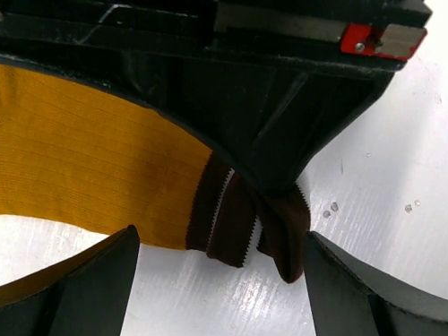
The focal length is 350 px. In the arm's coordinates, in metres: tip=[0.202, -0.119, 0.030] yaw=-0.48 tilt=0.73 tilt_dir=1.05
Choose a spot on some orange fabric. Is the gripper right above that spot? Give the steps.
Orange fabric: pixel (44, 146)
Spot straight below the gripper: (219, 228)
Gap right in the picture ≈ -0.079 m
Gap up in the picture ≈ 0.038 m
Picture right, in the arm's axes = (cos(yaw), sin(yaw)) = (cos(-0.48), sin(-0.48)) = (0.887, -0.462)
Picture up, in the arm's axes = (-sin(yaw), cos(yaw)) = (0.462, 0.887)
Move = gap right × picture right + gap up × picture up = -0.079 × (0.887, -0.462) + 0.038 × (0.462, 0.887) = (-0.053, 0.070) m
Target = tip + move = (0.202, -0.119) + (-0.053, 0.070) = (0.149, -0.049) m
Length of the move = √((-0.053)² + 0.070²) = 0.088 m
Lined up (within 0.02 m)? 0.088 ≥ 0.02, so no
